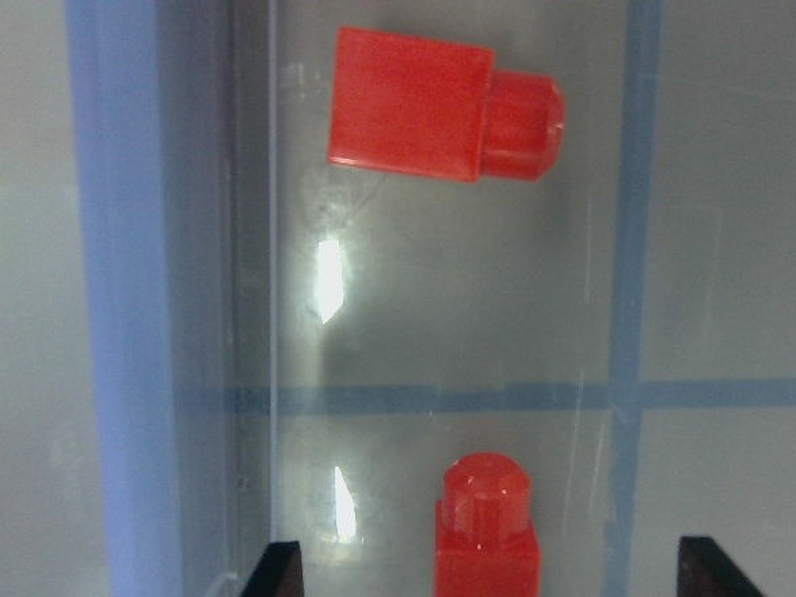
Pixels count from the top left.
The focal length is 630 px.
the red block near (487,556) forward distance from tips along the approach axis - 3.4 centimetres
